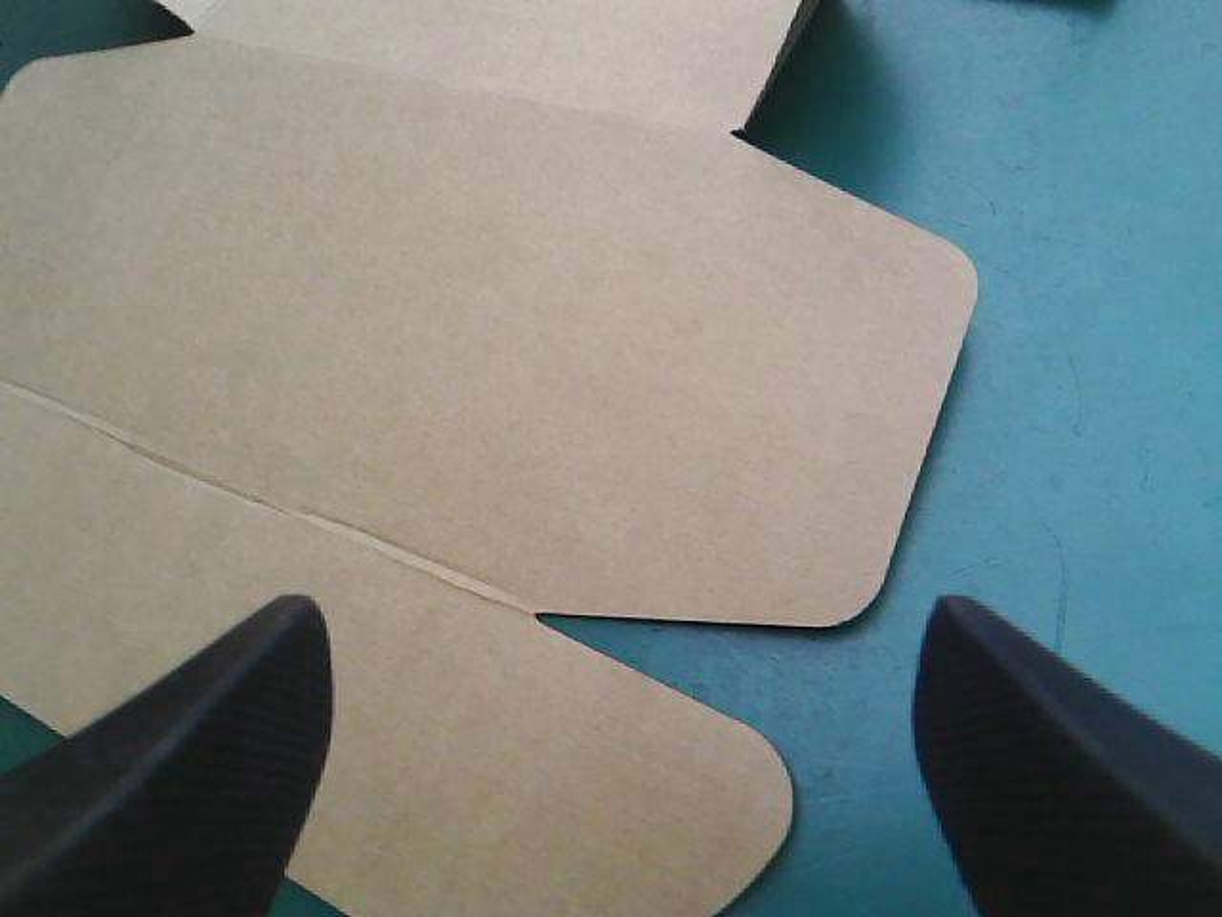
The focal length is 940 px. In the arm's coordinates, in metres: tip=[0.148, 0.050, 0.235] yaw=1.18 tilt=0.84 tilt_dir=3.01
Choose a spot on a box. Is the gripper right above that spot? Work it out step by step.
Box: pixel (480, 325)
Spot straight below the gripper: (767, 770)
Gap right in the image: about -0.095 m
Gap up in the image: about 0.151 m
Image right, in the arm's axes = (cos(yaw), sin(yaw)) = (cos(1.18), sin(1.18)) = (0.381, 0.925)
Image up, in the arm's axes = (-sin(yaw), cos(yaw)) = (-0.925, 0.381)
Move = gap right * image right + gap up * image up = -0.095 * (0.381, 0.925) + 0.151 * (-0.925, 0.381) = (-0.176, -0.030) m
Target = tip + move = (0.148, 0.050) + (-0.176, -0.030) = (-0.028, 0.020) m
Distance to move = sqrt((-0.176)^2 + (-0.030)^2) = 0.179 m
Lined up (within 0.02 m)? 0.179 >= 0.02, so no
